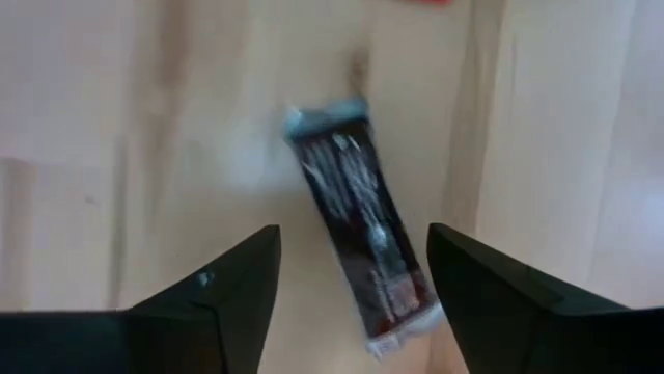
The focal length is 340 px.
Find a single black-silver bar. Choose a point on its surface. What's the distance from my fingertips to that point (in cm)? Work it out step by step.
Where the fingertips would meet: pixel (363, 242), depth ~ 10.9 cm
Single black-silver bar: pixel (361, 241), depth ~ 11.4 cm
Ahead = object depth - fingertip depth = 11.4 - 10.9 = 0.5 cm
Right of the fingertips ~ 0.0 cm
Down from the fingertips ~ 0.1 cm
Straight-line distance = sqrt(ahead**2 + right**2 + down**2) = sqrt(0.5**2 + 0.0**2 + 0.1**2) = 0.5 cm
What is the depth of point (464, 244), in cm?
8.8
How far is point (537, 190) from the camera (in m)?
0.13
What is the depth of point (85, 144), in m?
0.13
